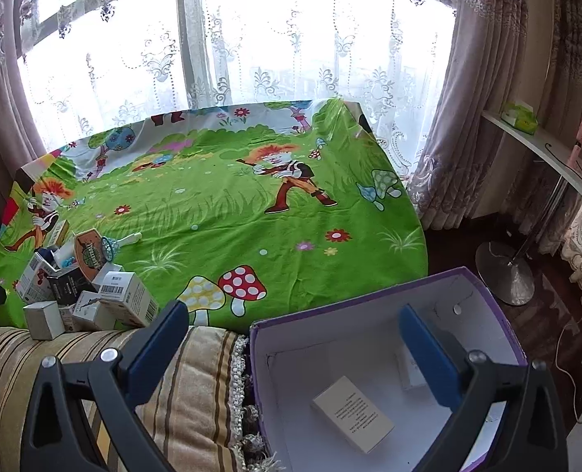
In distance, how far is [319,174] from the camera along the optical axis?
0.49m

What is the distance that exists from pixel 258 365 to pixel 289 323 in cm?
5.9

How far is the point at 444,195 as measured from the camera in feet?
3.12

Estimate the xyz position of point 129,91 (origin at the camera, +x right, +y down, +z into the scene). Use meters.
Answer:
(-0.533, -0.469, 0.610)

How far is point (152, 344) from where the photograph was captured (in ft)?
0.25

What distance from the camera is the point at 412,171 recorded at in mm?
1064

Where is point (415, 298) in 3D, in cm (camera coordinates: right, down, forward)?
(17.1, 8.8, 31.6)

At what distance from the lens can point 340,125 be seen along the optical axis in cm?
49.8

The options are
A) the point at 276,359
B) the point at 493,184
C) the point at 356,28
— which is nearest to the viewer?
the point at 276,359

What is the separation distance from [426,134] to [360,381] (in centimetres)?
100.2

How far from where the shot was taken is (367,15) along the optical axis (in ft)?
1.82

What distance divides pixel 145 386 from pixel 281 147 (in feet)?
1.88

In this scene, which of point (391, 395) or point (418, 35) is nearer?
point (391, 395)

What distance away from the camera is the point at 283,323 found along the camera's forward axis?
27.1 cm

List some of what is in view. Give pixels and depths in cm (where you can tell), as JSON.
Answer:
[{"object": "white shelf", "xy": [539, 140]}, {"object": "purple storage box", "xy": [353, 342], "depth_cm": 32.8}, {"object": "white carton", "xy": [353, 418], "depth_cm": 22.9}]

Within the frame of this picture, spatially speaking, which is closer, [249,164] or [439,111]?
[249,164]

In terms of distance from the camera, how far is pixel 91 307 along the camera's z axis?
0.740 ft

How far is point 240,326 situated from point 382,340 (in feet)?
0.66
